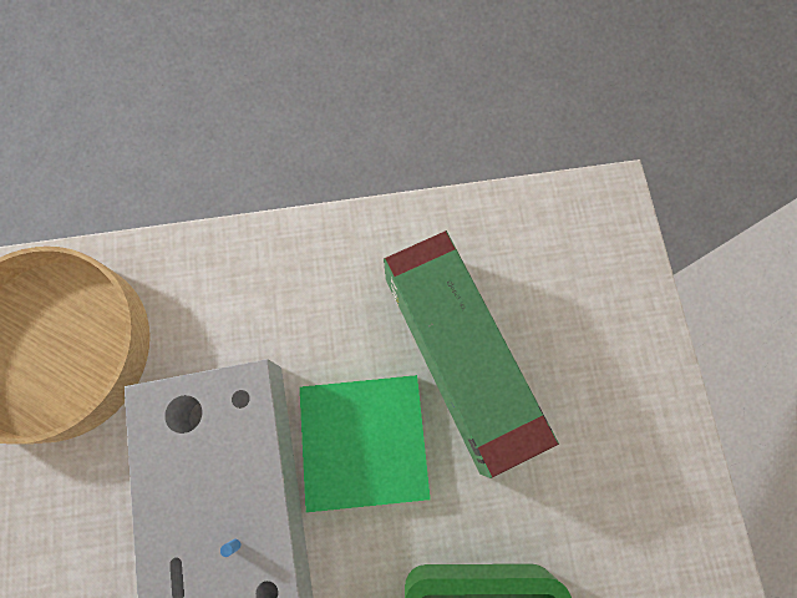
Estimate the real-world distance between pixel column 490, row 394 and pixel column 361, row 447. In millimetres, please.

82

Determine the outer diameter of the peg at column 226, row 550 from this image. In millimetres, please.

6

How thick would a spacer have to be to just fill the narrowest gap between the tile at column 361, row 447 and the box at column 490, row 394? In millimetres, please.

9

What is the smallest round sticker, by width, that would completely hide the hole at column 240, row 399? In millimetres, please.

10

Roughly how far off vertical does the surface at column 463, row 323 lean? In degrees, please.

90

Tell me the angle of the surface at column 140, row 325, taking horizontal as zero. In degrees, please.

89

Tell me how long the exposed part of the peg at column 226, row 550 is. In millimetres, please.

14

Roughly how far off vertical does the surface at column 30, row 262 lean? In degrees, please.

2

